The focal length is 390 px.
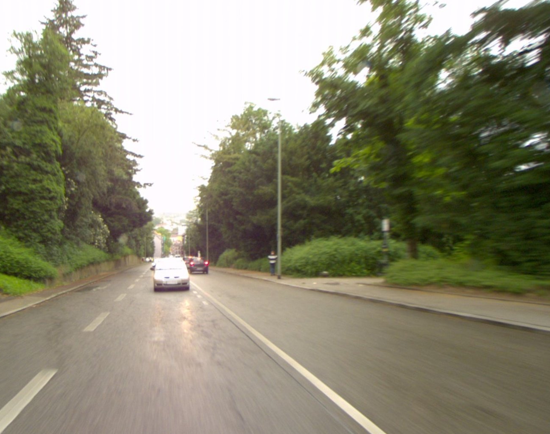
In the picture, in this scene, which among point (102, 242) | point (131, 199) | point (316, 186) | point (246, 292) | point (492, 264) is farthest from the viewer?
point (131, 199)

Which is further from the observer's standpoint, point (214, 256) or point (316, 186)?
point (214, 256)

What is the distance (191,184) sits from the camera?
46852mm

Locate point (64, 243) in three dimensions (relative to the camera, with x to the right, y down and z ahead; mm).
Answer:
(-14444, 1648, 24002)

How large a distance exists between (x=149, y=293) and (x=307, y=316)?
9158 millimetres

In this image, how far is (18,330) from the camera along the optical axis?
8122mm

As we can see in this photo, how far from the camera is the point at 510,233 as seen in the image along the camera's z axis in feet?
38.3

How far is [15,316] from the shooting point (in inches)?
411

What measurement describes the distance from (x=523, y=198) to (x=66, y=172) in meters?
21.8

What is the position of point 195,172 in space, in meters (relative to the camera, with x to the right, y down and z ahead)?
(-9.79, -5.30, 46.02)

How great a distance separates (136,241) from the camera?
7302 cm

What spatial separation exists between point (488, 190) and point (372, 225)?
16490mm

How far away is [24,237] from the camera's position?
18.1 metres

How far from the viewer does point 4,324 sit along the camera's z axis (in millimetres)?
8917

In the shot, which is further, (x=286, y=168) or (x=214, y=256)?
(x=214, y=256)

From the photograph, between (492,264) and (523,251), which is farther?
(492,264)

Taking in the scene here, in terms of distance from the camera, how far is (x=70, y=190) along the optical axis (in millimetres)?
22630

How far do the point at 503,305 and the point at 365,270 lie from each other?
511 inches

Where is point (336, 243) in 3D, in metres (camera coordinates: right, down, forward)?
(3.19, 1.62, 24.48)

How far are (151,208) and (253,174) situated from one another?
65.7ft

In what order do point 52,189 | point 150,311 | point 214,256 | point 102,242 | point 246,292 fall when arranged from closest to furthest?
point 150,311, point 246,292, point 52,189, point 102,242, point 214,256

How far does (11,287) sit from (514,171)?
17.2 meters

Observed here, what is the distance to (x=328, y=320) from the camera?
960 cm
